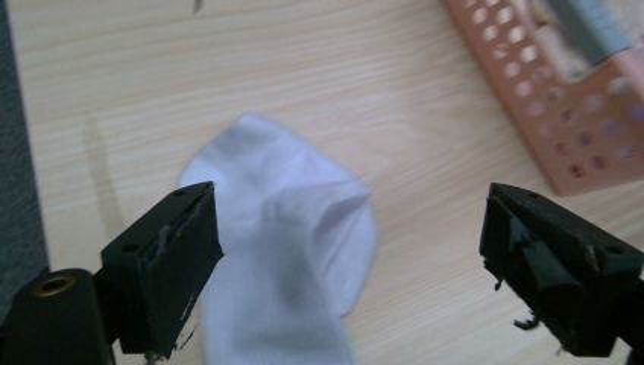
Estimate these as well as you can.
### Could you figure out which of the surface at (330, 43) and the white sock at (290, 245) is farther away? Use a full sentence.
Of the pair the surface at (330, 43) and the white sock at (290, 245), the one farther out is the surface at (330, 43).

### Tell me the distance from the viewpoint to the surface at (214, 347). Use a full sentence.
The surface at (214, 347) has a depth from the camera of 16.1 centimeters.

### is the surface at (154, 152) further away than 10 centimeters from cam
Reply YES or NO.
YES

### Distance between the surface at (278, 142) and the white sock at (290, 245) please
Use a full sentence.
Measured point to point, the surface at (278, 142) and the white sock at (290, 245) are 6.4 centimeters apart.

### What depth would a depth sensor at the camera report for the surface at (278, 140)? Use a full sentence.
Seen from the camera, the surface at (278, 140) lies at a depth of 20.2 centimeters.

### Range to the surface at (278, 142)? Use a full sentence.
From where the picture was taken, the surface at (278, 142) is about 20.2 centimeters away.

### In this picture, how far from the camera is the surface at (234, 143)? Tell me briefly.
The depth of the surface at (234, 143) is 19.7 centimeters.

